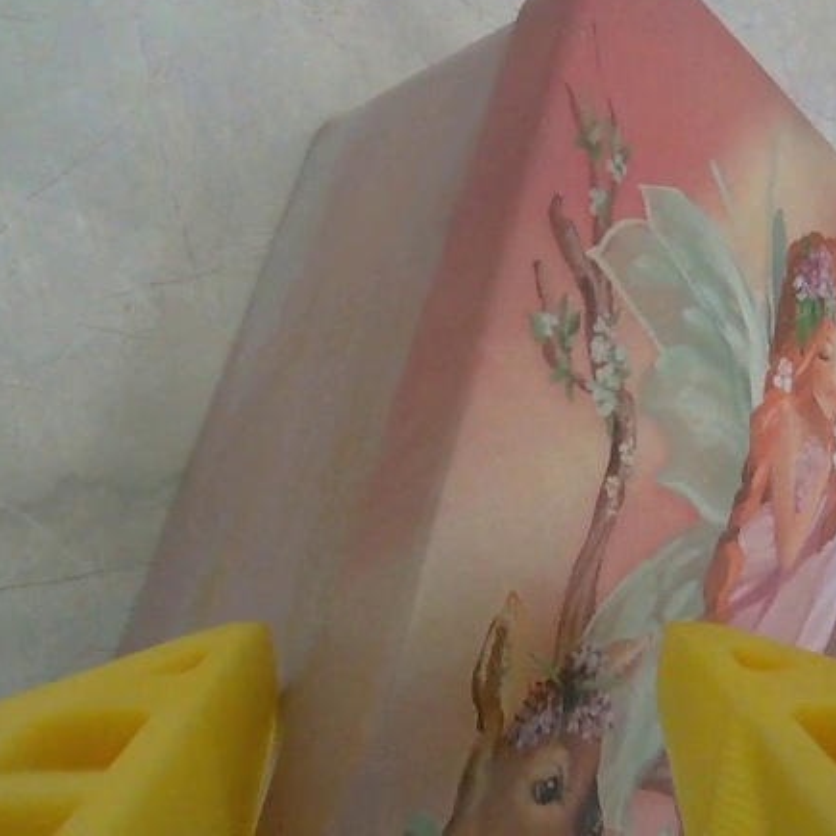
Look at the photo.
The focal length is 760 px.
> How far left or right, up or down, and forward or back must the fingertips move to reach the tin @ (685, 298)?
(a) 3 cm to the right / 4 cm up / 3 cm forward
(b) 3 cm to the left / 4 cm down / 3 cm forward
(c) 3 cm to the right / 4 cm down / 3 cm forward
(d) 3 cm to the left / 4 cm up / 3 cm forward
a
